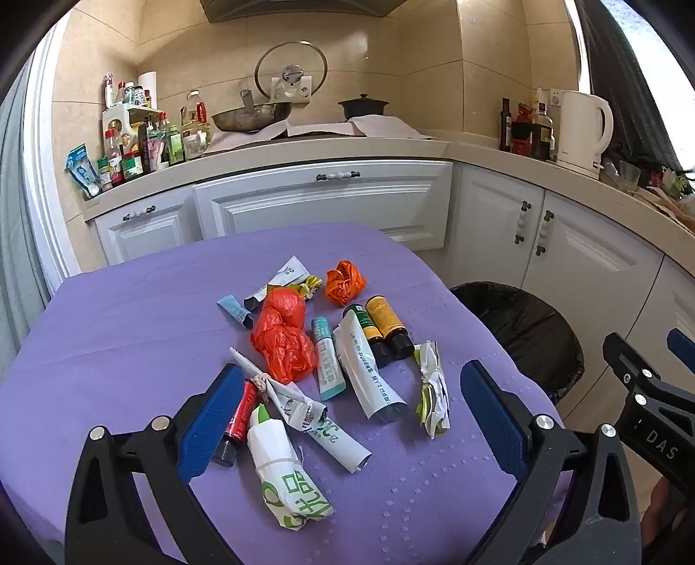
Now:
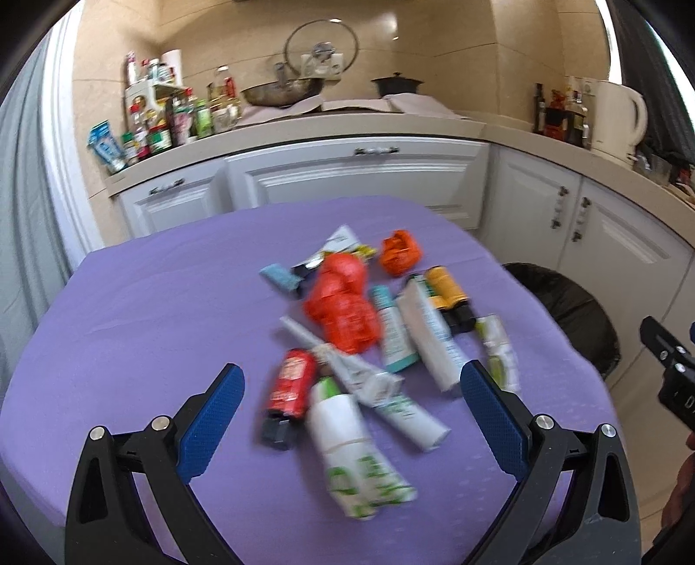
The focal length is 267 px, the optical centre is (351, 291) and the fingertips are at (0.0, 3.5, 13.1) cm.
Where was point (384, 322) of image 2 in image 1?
[321, 352]
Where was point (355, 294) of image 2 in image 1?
[293, 327]
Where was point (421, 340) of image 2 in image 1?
[351, 370]
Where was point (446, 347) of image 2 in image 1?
[372, 377]
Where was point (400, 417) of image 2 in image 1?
[328, 440]
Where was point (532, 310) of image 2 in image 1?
[475, 333]
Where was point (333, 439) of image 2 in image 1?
[262, 458]
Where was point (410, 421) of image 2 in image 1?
[336, 444]
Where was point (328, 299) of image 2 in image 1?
[268, 332]
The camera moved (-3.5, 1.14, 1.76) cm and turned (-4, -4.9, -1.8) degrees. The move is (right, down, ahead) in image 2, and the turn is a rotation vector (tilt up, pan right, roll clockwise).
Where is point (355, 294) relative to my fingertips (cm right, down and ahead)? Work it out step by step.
Same point in image 1: (293, 327)
Lens distortion: small
Corrected for the turn = (293, 327) rotated by (4, 4.9, 1.8) degrees = (316, 306)
Disparity in x = 316 − 355 = -39 px
Pixels from centre = 316 − 351 = -35 px
Depth = (focal length × move right − pixels from centre × move ahead) ÷ disparity = (267 × (-3.5) − (-35) × 1.76) ÷ (-39) = (-934.5 − (-61.6)) ÷ (-39) = -872.9 ÷ (-39) = 22.4 cm
Right of the camera = (x − centre x) × depth ÷ focal length = (355 − 351) × 22.4 ÷ 267 = 0.3 cm
Down from the camera = (y − centre y) × depth ÷ focal length = (294 − 291) × 22.4 ÷ 267 = 0.3 cm
From the fingertips = (right, down, depth) − fingertips = (0.3, 0.3, 22.4) − (0.0, 3.5, 13.1) = (0.3, -3.2, 9.3) cm
Would closing now pinch that exact spot? no
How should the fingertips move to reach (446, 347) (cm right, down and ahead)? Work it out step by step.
Same point in image 1: (372, 377)
Lens distortion: too large to triangulate
Depth by eye ≈ 16.4 cm
Right of the camera ≈ 6.2 cm
Down from the camera ≈ 3.7 cm
From the fingertips = (right, down, depth) − fingertips = (6.2, 3.7, 16.4) − (0.0, 3.5, 13.1) = (6.2, 0.2, 3.3) cm
Would closing now pinch that exact spot? no
